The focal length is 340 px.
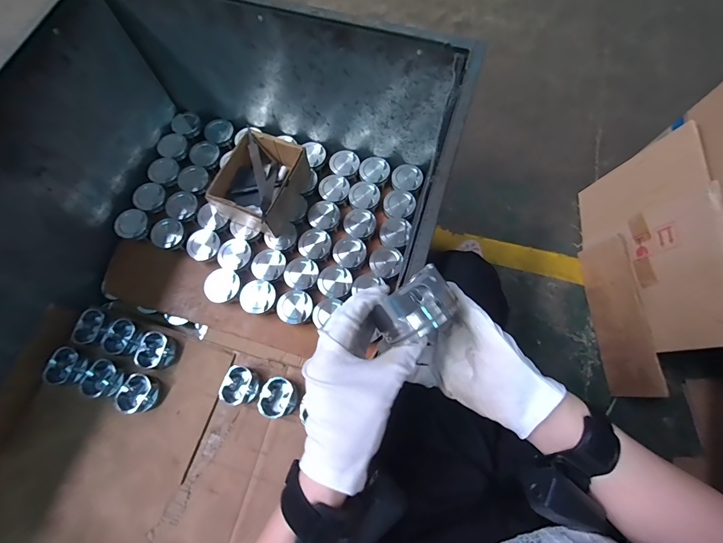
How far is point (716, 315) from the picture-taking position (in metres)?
0.782

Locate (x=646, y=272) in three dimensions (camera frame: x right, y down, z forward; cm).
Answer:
(78.4, 0.4, 94.2)

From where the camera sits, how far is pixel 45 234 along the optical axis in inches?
26.69

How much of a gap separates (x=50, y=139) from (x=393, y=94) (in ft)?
2.114

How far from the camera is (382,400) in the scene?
263 mm

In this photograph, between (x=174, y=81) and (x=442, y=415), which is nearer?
(x=442, y=415)

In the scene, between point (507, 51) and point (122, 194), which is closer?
point (122, 194)

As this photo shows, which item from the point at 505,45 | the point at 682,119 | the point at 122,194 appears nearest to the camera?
the point at 122,194

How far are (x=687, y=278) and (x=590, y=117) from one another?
31.26 inches

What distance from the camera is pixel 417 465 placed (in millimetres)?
397

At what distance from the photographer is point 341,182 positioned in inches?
32.86

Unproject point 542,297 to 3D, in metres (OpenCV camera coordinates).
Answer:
(0.606, 0.086, 1.145)

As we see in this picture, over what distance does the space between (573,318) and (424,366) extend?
38.33 inches

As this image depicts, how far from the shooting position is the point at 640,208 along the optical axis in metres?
0.990

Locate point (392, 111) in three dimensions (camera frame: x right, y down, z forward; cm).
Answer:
(6.5, -33.2, 71.1)

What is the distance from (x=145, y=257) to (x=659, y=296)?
1310mm

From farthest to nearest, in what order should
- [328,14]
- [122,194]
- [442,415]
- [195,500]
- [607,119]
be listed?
[607,119]
[122,194]
[195,500]
[328,14]
[442,415]

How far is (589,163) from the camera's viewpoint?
4.369ft

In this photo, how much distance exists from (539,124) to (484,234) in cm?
59.9

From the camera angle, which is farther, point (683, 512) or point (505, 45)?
point (505, 45)

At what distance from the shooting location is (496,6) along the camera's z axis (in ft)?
4.977

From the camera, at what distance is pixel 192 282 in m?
0.817

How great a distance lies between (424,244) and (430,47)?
355 mm
